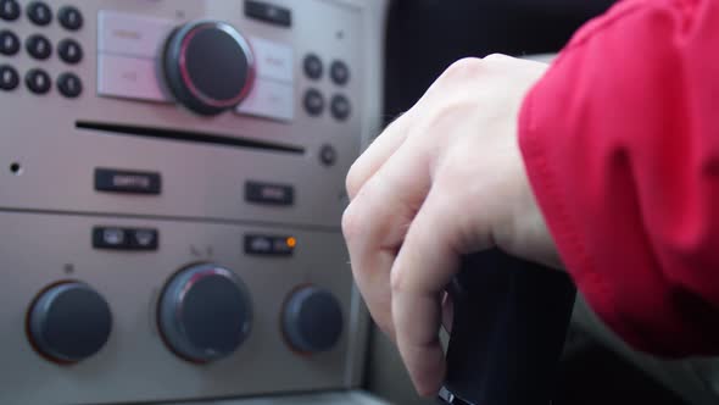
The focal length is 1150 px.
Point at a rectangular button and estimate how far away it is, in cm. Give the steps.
Location: (131, 34)
Edge pixels: (98, 32), (166, 37)
Size in pixels = √((166 − 98)² + (37 − 32)²) = 68 px
Real size ≈ 3.4 cm
Distance = focal length × real size / size in pixels = 1150 × 3.4 / 68 = 57.5 cm
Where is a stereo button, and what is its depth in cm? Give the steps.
Location: (128, 78)
Edge pixels: (98, 68), (166, 98)
Size in pixels = √((166 − 98)² + (98 − 68)²) = 74 px
Real size ≈ 3.7 cm
Distance = focal length × real size / size in pixels = 1150 × 3.7 / 74 = 57.5 cm
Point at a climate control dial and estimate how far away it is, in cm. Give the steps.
Location: (205, 312)
Edge pixels: (194, 361), (216, 265)
Size in pixels = √((216 − 194)² + (361 − 265)²) = 98 px
Real size ≈ 5.0 cm
Distance = focal length × real size / size in pixels = 1150 × 5.0 / 98 = 58.7 cm
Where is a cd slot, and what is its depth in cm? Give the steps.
Location: (189, 136)
Edge pixels: (74, 123), (304, 150)
Size in pixels = √((304 − 74)² + (150 − 123)²) = 232 px
Real size ≈ 12.2 cm
Distance = focal length × real size / size in pixels = 1150 × 12.2 / 232 = 60.5 cm
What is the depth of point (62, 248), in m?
0.56
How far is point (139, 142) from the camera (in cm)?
58.2
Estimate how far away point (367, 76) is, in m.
0.67
